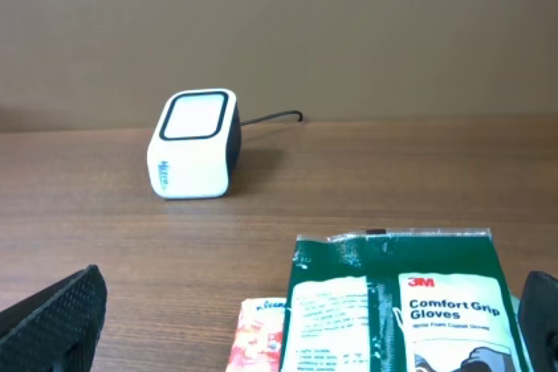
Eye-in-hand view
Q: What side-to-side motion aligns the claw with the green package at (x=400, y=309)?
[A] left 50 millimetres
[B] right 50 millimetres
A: [B] right 50 millimetres
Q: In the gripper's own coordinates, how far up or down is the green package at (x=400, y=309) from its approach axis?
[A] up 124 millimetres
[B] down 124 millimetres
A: [B] down 124 millimetres
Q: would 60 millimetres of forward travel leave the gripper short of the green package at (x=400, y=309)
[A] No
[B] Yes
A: [B] Yes
